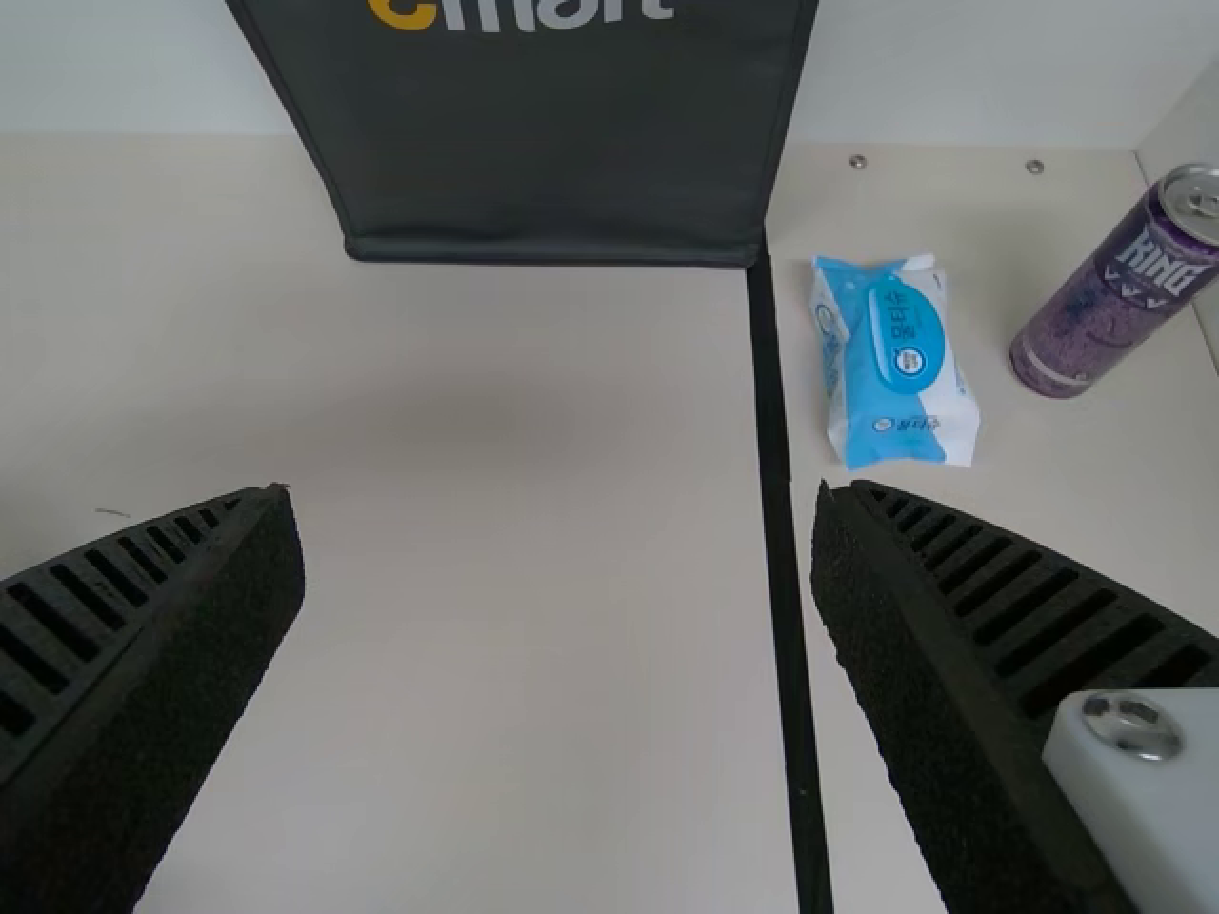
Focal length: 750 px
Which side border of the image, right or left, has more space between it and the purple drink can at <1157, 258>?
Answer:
left
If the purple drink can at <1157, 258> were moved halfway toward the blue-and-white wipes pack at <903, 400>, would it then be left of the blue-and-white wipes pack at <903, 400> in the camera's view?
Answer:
no
